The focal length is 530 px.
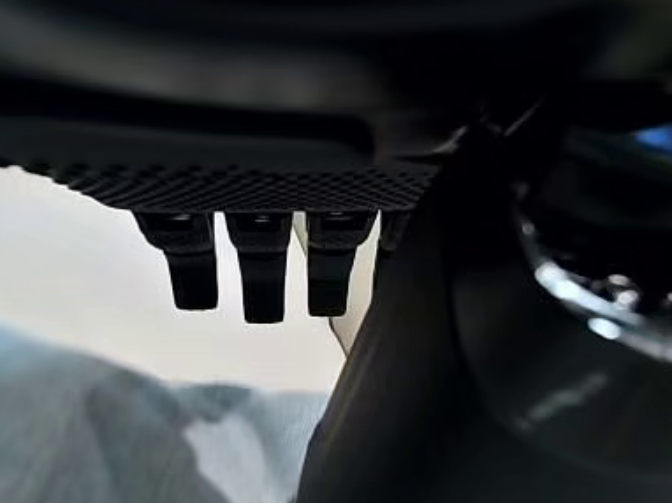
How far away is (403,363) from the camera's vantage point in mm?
72

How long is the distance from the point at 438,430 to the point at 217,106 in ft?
0.16

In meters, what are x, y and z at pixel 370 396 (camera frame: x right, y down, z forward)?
(0.005, 0.021, 0.079)

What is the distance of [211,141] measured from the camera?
71 millimetres

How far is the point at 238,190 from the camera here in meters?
0.09

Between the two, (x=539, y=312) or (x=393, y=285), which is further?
(x=393, y=285)

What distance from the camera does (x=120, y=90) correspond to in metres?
0.06

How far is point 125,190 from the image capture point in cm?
8.9

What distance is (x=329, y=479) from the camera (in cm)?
8.4

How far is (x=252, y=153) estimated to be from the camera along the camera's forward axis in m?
0.07

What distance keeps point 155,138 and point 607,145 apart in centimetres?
5.4

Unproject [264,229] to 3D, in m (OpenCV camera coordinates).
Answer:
(-0.018, -0.005, 0.132)

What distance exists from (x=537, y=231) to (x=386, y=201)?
0.03 m

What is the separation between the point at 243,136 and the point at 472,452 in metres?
0.05

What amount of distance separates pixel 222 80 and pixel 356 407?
0.05m

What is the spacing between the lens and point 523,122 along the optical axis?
0.06 m

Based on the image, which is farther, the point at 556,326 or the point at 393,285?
the point at 393,285

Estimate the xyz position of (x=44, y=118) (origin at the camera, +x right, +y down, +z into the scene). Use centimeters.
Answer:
(-3.7, -1.7, 6.5)

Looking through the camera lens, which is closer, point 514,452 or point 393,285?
point 514,452

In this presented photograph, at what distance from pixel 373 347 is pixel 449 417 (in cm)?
2.0

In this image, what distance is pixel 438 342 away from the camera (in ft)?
0.21
